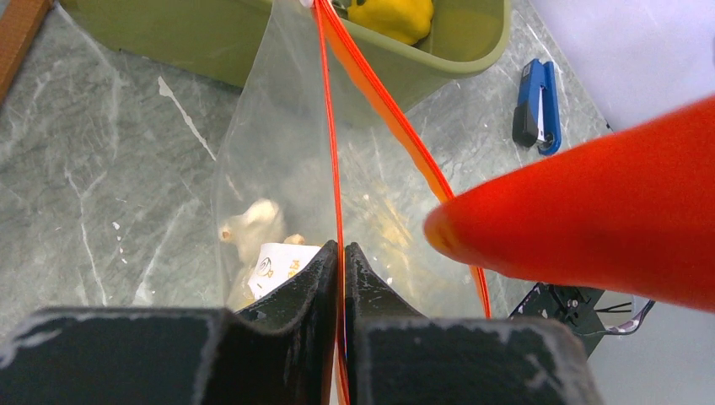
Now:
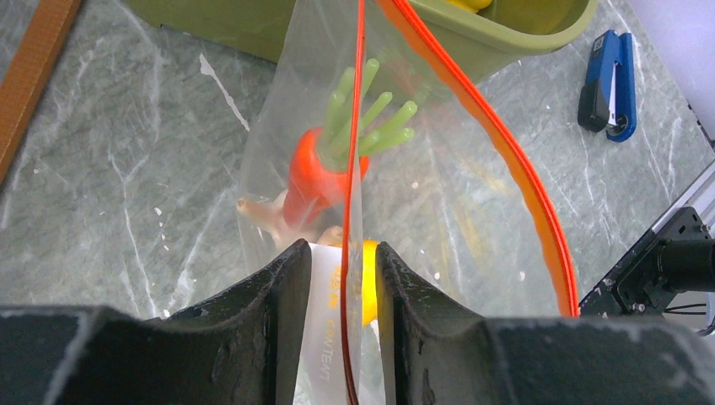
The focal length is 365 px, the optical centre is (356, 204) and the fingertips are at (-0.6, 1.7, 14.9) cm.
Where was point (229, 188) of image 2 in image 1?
[188, 202]
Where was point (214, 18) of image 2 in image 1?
[172, 44]
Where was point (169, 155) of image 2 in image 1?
[128, 172]
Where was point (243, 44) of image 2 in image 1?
[200, 68]
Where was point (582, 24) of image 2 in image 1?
[499, 51]
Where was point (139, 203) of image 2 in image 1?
[96, 218]
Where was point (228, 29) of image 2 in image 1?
[186, 54]
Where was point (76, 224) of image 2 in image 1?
[29, 239]
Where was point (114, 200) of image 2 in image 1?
[70, 215]
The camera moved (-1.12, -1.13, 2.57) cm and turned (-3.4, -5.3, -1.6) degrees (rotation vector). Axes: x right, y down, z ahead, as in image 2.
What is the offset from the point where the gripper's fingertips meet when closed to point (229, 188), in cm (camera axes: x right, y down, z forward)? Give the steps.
Match in image 1: (188, 202)
Lens distortion: small
Corrected for the turn = (188, 202) rotated by (3.4, 5.3, 1.6) degrees = (227, 177)
Shift in y = 177 − 188 = -11 px
Pixels from centre = 177 − 204 = -27 px
Depth = (focal length × move down − pixels from centre × move ahead) ÷ shift = (365 × (-1.13) − (-27) × 2.57) ÷ (-11) = (-412.45 − (-69.39)) ÷ (-11) = -343.06 ÷ (-11) = 31.2 cm
Right of the camera = (x − centre x) × depth ÷ focal length = (229 − 356) × 31.2 ÷ 365 = -10.9 cm
Down from the camera = (y − centre y) × depth ÷ focal length = (188 − 204) × 31.2 ÷ 365 = -1.4 cm
From the fingertips = (right, down, depth) − fingertips = (-10.9, -1.4, 31.2) − (-0.6, 1.7, 14.9) = (-10.3, -3.1, 16.3) cm
Would closing now pinch that exact spot? no
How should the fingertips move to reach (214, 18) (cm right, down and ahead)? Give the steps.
Match in image 1: (172, 44)
Lens distortion: small
Corrected for the turn = (172, 44) rotated by (3.4, 5.3, 1.6) degrees = (213, 20)
Shift in y = 20 − 18 = 2 px, too small to triangulate
Depth ≈ 27.6 cm
Right of the camera ≈ -10.9 cm
Down from the camera ≈ -14.2 cm
From the fingertips = (right, down, depth) − fingertips = (-10.9, -14.2, 27.6) − (-0.6, 1.7, 14.9) = (-10.3, -15.9, 12.7) cm
Would closing now pinch that exact spot? no
